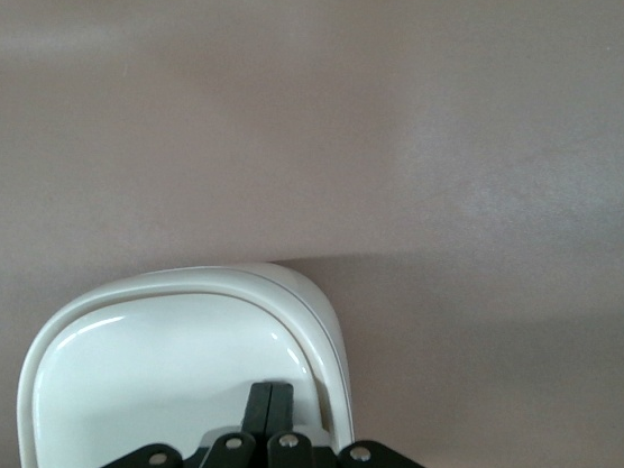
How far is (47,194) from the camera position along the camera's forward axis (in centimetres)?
30.8

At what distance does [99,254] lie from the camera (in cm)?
30.5

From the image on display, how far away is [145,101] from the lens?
0.301 meters

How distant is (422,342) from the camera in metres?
0.286

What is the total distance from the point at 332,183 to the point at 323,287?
0.070m

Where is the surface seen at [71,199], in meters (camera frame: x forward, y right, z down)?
(0.307, -0.173, -0.025)

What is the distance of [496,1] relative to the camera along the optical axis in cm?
28.1

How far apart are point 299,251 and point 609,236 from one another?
0.199 metres

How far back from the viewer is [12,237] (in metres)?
0.311

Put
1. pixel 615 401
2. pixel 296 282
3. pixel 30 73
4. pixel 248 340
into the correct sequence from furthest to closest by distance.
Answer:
1. pixel 30 73
2. pixel 615 401
3. pixel 296 282
4. pixel 248 340

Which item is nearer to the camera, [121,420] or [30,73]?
[121,420]

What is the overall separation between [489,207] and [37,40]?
335 mm

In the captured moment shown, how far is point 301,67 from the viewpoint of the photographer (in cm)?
29.2

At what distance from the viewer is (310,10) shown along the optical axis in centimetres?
29.1

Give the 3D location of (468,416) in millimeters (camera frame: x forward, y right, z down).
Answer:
(284, 104, 122)

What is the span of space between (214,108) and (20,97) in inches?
5.72

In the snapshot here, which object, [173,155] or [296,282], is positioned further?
[173,155]

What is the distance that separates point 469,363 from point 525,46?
207mm

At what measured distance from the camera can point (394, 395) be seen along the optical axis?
28.8cm

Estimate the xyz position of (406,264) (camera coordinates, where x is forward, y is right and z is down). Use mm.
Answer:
(287, 62, 20)

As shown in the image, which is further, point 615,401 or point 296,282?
point 615,401

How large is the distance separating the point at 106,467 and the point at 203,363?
0.188ft

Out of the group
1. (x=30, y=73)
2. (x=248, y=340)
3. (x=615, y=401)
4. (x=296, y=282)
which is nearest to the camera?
(x=248, y=340)
